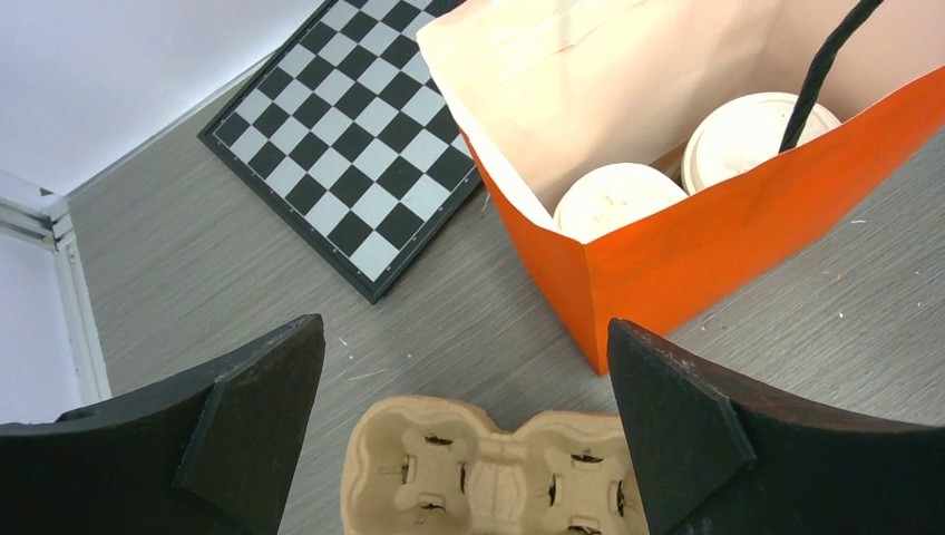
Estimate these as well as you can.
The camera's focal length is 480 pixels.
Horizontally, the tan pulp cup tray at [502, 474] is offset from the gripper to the right.
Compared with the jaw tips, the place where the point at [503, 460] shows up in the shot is lower.
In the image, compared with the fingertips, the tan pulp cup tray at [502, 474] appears lower.
